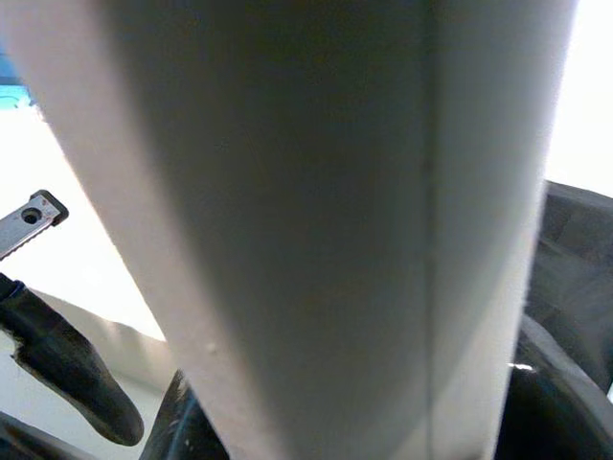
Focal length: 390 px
Prompt: What distance separates the spot at (267, 385) from the camera? Tell me briefly.
Response: Approximately 5.4 cm.

Prompt: From this vantage point, how far off is the spot at (204, 353)? Tell me briefly.
Response: I'd estimate 5.7 cm.

Prompt: I want to know how far the spot at (533, 383) is from the camera. Tell me briefly.
Response: Roughly 6.3 cm from the viewpoint.

